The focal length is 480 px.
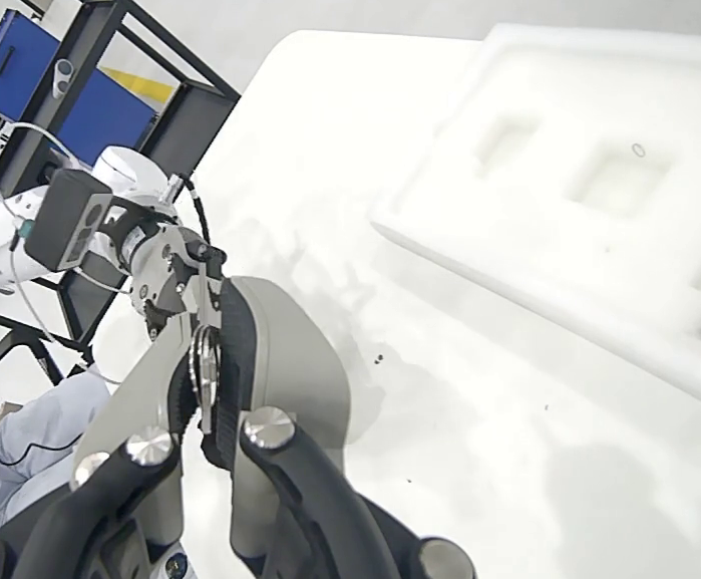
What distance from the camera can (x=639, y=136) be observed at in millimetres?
378

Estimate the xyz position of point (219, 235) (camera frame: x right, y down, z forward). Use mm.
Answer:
(-188, -74, 651)

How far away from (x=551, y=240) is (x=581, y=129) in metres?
0.091

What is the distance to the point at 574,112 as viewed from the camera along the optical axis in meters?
0.409

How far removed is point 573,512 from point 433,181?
10.75 inches

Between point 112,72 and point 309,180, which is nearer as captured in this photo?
point 309,180

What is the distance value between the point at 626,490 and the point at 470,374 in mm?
123

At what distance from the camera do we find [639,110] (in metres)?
0.383

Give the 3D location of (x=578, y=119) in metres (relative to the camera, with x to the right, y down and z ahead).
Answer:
(0.164, -0.125, 0.406)

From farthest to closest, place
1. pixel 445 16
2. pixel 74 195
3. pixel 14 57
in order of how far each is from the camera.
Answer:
pixel 14 57, pixel 445 16, pixel 74 195

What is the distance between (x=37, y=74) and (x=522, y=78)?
2050 millimetres

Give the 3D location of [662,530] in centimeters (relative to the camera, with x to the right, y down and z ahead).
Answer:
(18.0, 14.1, 31.2)

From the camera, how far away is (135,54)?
286.8 centimetres

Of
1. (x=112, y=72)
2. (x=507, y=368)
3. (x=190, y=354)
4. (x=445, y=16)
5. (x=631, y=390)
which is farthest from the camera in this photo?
(x=112, y=72)

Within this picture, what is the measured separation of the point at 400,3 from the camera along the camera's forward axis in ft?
5.339

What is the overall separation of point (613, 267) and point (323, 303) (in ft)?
0.837

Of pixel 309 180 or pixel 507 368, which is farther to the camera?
pixel 309 180

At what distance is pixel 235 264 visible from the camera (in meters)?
0.609

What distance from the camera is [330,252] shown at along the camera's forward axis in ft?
1.742

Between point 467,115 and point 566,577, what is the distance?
0.360 metres

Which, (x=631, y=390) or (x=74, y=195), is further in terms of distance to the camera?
(x=631, y=390)

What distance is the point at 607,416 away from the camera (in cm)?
35.0

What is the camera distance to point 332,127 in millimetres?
604
